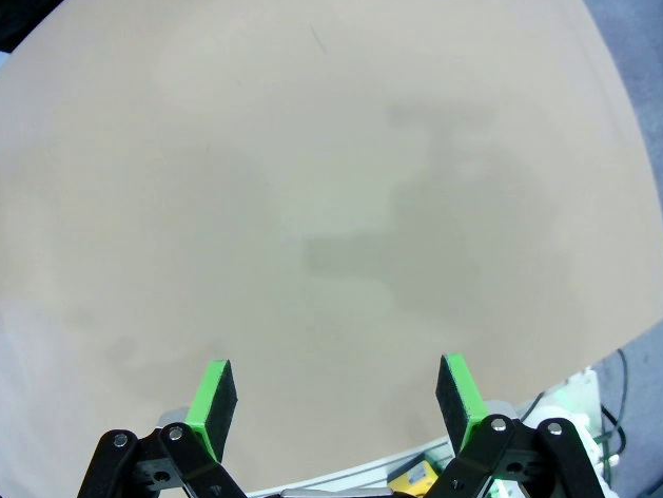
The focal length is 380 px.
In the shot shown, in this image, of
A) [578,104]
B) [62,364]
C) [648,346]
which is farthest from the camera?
[648,346]

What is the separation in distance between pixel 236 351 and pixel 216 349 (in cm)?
2.0

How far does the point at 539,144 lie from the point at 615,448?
0.509 m

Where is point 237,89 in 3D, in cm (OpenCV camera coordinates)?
(-7.7, -13.2, 29.3)

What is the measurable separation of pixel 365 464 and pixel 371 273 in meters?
0.204

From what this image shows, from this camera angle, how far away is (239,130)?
0.981 feet

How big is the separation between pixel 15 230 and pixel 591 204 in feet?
1.966

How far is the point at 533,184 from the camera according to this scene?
290 millimetres

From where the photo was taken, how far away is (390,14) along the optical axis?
0.895ft

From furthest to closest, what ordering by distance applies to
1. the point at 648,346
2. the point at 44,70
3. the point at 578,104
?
the point at 648,346 → the point at 44,70 → the point at 578,104

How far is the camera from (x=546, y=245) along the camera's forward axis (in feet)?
0.978

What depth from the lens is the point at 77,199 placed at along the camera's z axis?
12.60 inches

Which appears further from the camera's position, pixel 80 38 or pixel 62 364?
pixel 62 364

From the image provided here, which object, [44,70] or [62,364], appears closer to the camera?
[44,70]

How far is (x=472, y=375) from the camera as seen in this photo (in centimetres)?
32.1

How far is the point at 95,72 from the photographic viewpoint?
0.970 ft

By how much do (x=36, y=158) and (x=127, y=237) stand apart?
0.153 metres

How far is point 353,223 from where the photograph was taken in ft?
1.007

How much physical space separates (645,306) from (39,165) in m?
0.655

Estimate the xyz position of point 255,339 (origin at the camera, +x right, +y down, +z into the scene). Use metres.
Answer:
(-0.068, 0.080, 0.331)

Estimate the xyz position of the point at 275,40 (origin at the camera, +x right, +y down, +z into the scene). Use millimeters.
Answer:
(-46, -172, 283)

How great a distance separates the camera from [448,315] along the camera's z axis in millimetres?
316

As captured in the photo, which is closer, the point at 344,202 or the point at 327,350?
the point at 344,202
